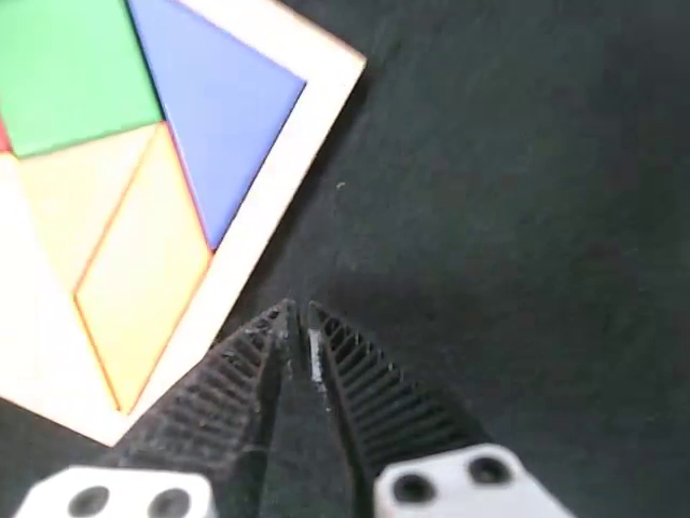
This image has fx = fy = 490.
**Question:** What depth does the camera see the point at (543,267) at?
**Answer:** 139 millimeters

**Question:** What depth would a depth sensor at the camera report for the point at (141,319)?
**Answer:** 132 millimeters

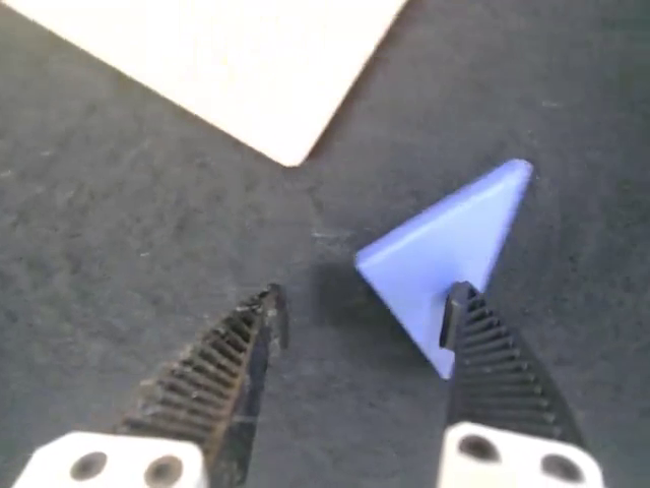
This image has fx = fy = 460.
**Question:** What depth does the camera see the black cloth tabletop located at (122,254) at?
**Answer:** 130 millimeters

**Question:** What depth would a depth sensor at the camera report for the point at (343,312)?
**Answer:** 137 millimeters

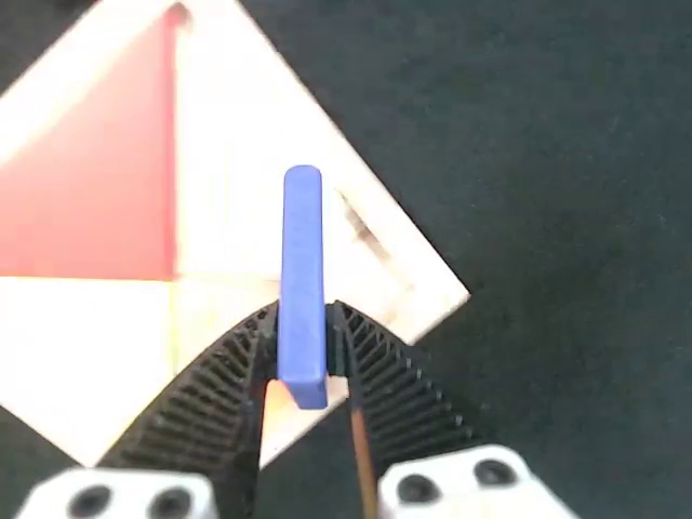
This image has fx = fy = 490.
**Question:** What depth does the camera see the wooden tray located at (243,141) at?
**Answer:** 137 millimeters

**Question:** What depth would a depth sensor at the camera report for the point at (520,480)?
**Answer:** 75 millimeters

